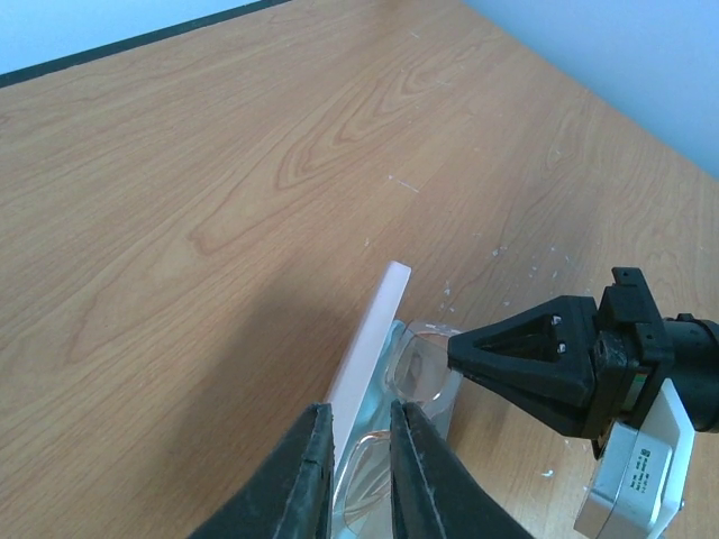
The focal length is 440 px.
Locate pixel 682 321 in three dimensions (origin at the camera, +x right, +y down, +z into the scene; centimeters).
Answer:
(17.7, 2.8, 23.6)

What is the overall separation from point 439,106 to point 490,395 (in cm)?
35.6

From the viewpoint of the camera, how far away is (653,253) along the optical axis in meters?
0.516

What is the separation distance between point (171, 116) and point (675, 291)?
552 millimetres

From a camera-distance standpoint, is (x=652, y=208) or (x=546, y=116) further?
(x=546, y=116)

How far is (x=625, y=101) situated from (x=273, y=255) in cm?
72.3

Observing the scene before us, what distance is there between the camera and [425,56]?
0.587 metres

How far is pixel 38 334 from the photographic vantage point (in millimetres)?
247

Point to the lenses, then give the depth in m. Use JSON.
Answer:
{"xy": [421, 365], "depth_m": 0.279}

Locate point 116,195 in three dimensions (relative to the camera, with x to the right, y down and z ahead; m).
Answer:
(-0.171, -0.054, 0.312)

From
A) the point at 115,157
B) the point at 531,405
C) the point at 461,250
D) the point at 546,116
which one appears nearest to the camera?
the point at 531,405

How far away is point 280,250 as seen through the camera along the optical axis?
335 mm

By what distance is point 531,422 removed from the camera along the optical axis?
0.328 m

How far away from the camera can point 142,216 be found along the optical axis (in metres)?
0.311

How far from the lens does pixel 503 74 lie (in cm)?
63.9

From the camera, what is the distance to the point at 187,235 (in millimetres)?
315

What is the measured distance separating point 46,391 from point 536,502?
30.9 cm

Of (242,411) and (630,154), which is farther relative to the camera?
(630,154)
